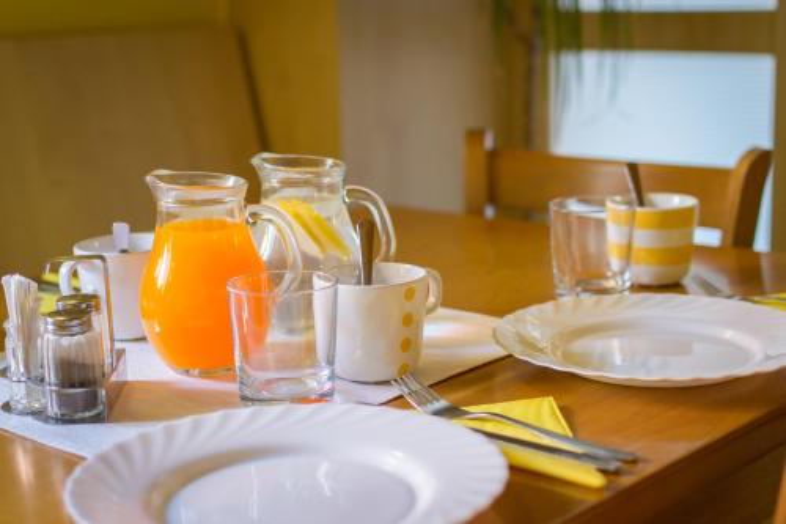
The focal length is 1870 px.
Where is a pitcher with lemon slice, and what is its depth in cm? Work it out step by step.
Position in the image: (319, 208)
Edges: (255, 156), (392, 258)
Apparent size = √((392 − 255)² + (258 − 156)²) = 171 px
Real size ≈ 12.9 cm
Distance from the camera = focal length × real size / apparent size = 1870 × 12.9 / 171 = 141.1 cm
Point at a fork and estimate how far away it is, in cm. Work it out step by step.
Position in the image: (450, 409)
Edges: (393, 381), (635, 460)
Apparent size = √((635 − 393)² + (460 − 381)²) = 255 px
Real size ≈ 17.1 cm
Distance from the camera = focal length × real size / apparent size = 1870 × 17.1 / 255 = 125.4 cm
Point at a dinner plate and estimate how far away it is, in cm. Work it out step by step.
Position in the image: (291, 471)
Edges: (68, 480), (505, 461)
Apparent size = √((505 − 68)² + (480 − 461)²) = 437 px
Real size ≈ 26.3 cm
Distance from the camera = focal length × real size / apparent size = 1870 × 26.3 / 437 = 112.5 cm
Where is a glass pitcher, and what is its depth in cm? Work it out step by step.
Position in the image: (202, 266)
Edges: (181, 372), (217, 173)
Apparent size = √((217 − 181)² + (372 − 173)²) = 202 px
Real size ≈ 14.3 cm
Distance from the camera = focal length × real size / apparent size = 1870 × 14.3 / 202 = 132.4 cm
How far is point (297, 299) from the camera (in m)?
1.250
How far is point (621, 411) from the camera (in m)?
1.242
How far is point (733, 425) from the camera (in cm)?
121.0
